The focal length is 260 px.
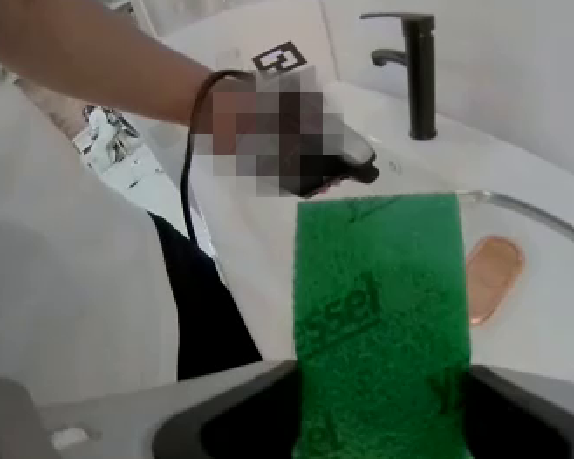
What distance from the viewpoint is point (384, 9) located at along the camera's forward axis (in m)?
0.367

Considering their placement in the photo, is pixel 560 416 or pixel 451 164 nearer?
pixel 560 416

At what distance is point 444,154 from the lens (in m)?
0.312

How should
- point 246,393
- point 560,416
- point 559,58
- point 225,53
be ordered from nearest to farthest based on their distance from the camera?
point 560,416
point 246,393
point 559,58
point 225,53

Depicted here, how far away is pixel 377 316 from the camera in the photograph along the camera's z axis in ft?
0.309

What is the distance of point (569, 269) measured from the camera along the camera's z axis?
0.482 ft

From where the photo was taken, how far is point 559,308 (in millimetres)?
137

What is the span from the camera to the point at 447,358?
3.16 inches

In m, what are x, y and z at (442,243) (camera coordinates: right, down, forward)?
(0.059, 0.006, 0.089)

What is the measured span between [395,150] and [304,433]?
368mm

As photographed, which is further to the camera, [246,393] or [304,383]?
[304,383]

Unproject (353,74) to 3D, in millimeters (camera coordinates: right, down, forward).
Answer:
(135, -371, 561)

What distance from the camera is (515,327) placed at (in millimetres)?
153

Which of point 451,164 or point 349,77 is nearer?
point 451,164

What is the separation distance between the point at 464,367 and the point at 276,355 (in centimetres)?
17.1

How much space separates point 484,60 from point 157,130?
64.2 centimetres

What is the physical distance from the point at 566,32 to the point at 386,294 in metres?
0.334

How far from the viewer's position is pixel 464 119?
1.071 feet

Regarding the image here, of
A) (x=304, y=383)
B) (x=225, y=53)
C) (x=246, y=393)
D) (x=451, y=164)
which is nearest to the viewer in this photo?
(x=246, y=393)

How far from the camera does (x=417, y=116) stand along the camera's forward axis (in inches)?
12.90

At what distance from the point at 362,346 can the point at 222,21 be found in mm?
693

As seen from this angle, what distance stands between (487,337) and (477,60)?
358 millimetres

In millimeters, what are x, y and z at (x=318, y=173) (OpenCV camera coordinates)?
(33, -62, 290)
